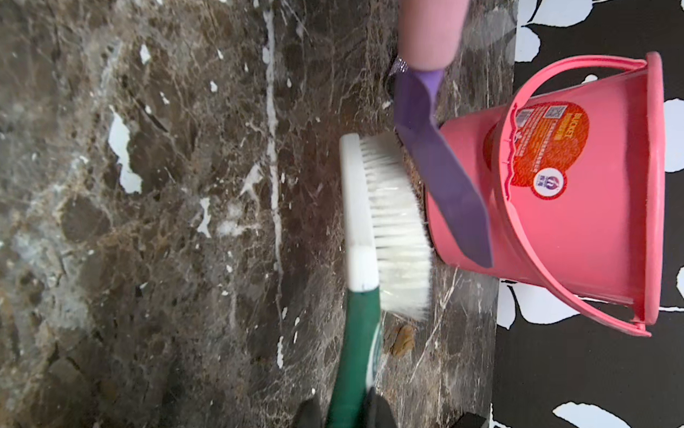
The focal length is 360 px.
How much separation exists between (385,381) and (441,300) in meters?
0.126

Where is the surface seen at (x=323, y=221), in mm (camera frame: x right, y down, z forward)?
(-13, 5, 250)

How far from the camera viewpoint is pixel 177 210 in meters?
0.168

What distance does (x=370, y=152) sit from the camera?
0.151 meters

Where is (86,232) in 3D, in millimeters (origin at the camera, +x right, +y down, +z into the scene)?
(-99, 7, 140)

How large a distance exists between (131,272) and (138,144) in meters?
0.051

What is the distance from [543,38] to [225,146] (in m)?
0.678

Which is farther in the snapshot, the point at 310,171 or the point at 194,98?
the point at 310,171

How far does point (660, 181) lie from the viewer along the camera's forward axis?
0.233 m

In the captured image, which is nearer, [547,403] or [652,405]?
[652,405]

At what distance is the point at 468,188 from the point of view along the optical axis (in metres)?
0.123

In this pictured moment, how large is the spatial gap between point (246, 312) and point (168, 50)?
12.8 centimetres

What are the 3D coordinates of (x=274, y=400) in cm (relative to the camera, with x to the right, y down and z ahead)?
(-4.0, 10.4, 22.0)

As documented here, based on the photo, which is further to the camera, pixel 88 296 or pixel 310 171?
pixel 310 171

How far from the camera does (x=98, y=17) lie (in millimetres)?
141

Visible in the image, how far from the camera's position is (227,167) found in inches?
7.42

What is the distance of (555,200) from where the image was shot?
279 millimetres

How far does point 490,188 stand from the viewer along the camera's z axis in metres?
0.309

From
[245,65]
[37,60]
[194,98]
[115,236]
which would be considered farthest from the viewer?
[245,65]

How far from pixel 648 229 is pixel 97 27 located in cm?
32.1

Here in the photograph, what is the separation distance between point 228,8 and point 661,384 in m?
0.644

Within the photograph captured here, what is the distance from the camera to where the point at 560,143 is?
0.920 ft

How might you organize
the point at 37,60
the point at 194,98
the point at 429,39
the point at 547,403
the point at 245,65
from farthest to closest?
the point at 547,403, the point at 245,65, the point at 194,98, the point at 37,60, the point at 429,39
